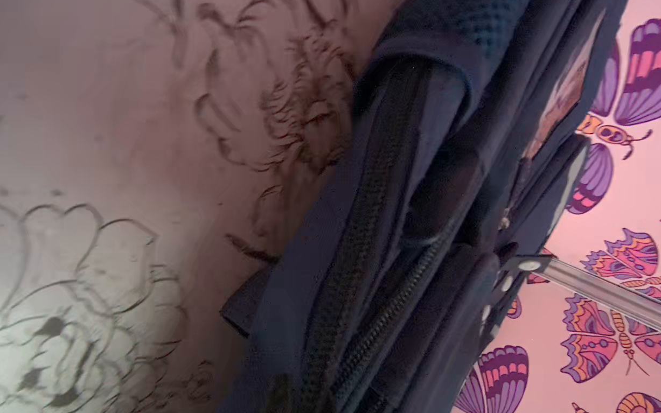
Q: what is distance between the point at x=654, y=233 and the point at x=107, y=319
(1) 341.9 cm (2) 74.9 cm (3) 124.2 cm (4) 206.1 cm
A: 2
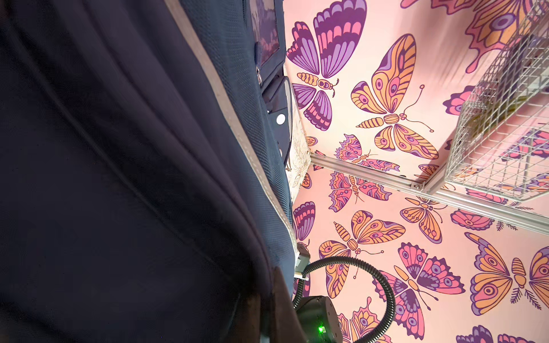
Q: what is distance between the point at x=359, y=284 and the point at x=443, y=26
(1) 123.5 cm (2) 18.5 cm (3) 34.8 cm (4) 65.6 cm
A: 4
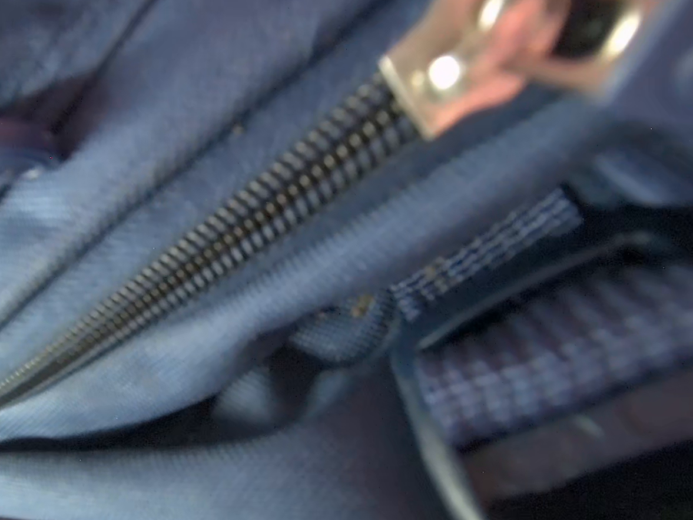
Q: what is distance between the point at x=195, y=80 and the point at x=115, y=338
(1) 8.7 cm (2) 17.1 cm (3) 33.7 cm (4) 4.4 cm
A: 4
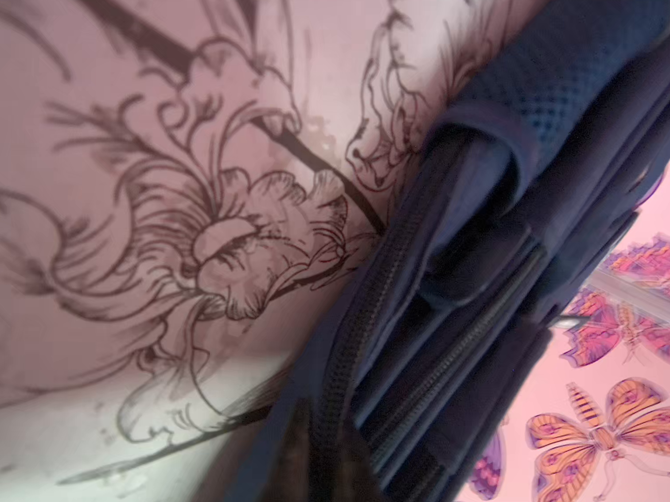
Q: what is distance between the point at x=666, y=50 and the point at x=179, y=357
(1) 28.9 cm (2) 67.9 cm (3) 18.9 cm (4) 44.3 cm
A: 3
